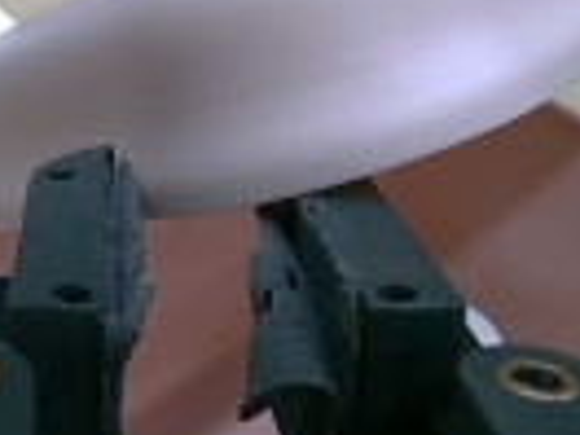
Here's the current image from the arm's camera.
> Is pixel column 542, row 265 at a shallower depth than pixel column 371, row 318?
no
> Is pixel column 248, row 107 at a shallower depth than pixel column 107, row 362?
no
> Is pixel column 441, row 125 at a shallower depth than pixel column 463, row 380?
no
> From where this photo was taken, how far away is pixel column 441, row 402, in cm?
7.9 centimetres
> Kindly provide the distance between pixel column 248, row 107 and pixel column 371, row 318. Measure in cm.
2.9 centimetres
